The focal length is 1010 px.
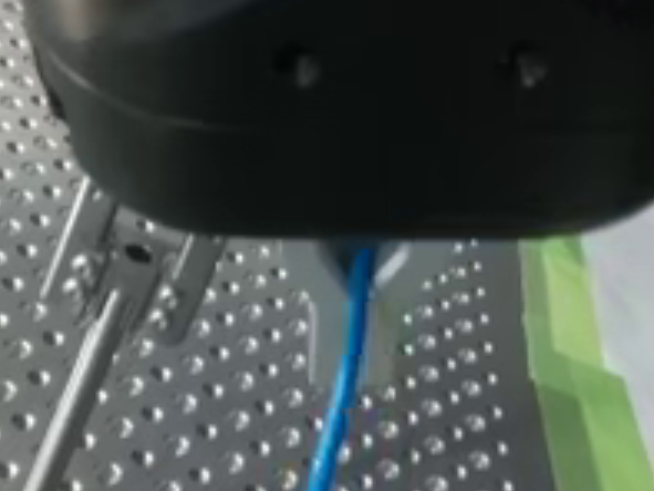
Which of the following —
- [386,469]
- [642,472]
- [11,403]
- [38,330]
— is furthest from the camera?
[642,472]

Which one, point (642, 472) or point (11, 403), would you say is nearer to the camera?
point (11, 403)

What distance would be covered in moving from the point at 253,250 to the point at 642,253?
10.58 inches

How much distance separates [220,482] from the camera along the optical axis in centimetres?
33.1

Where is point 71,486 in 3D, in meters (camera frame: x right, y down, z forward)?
(-0.080, 0.075, 0.308)

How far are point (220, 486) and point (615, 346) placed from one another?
0.813 feet

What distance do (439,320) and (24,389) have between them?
197 millimetres

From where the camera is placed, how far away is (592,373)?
472 millimetres

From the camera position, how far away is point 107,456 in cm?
32.0

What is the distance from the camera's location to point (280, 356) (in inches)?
15.39

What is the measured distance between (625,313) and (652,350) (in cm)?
2.5

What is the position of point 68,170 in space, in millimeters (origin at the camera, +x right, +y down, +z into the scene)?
(-109, -31, 422)

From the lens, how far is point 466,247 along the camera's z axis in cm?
51.1

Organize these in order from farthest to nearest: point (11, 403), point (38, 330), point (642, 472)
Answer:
1. point (642, 472)
2. point (38, 330)
3. point (11, 403)

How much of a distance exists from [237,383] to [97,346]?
0.155 metres

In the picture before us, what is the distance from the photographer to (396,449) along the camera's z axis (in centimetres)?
37.8

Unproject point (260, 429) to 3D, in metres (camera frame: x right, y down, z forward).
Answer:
(-0.024, 0.066, 0.357)

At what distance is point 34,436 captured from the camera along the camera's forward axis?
31.4 cm

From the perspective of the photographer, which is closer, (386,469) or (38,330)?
(38,330)

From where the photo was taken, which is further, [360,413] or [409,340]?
[409,340]

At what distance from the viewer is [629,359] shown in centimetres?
49.7

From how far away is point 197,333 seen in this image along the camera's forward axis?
1.271 ft

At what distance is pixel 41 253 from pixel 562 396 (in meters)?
0.232
